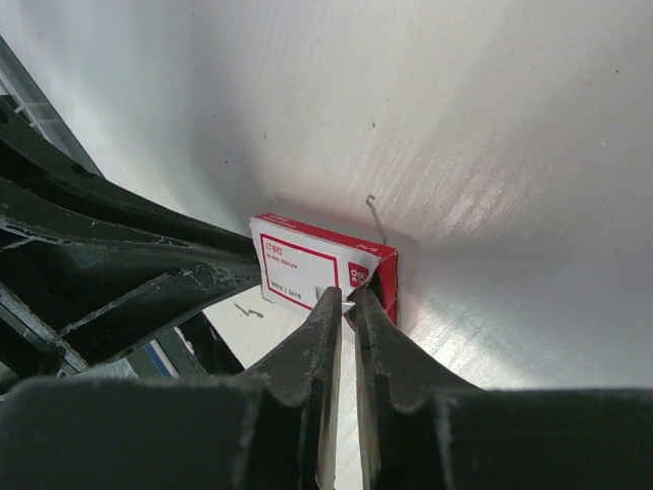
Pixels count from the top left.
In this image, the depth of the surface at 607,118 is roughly 0.094m.
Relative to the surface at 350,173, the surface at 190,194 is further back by 0.088m.
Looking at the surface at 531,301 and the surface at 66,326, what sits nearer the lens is the surface at 531,301.
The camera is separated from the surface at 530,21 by 0.100m.
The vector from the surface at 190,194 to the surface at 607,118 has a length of 0.202m.
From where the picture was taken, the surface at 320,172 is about 0.166m away.
